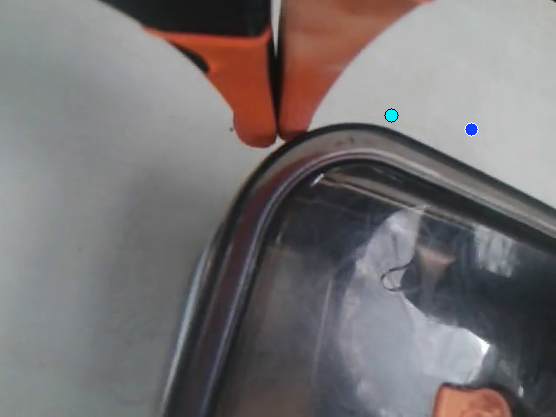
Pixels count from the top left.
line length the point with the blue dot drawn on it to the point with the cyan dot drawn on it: 5.9 cm
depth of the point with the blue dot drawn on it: 25.2 cm
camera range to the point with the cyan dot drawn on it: 22.7 cm
